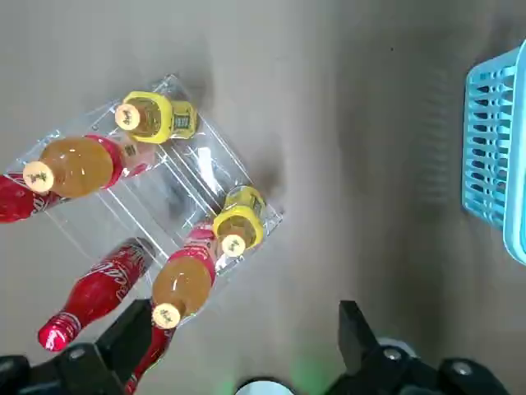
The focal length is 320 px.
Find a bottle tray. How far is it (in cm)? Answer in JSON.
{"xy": [190, 177], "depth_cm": 58.3}
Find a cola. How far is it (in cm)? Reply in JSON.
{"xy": [99, 290], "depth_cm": 33.4}
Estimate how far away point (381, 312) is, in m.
0.64
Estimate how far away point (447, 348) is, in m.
0.66
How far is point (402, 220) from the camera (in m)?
0.59
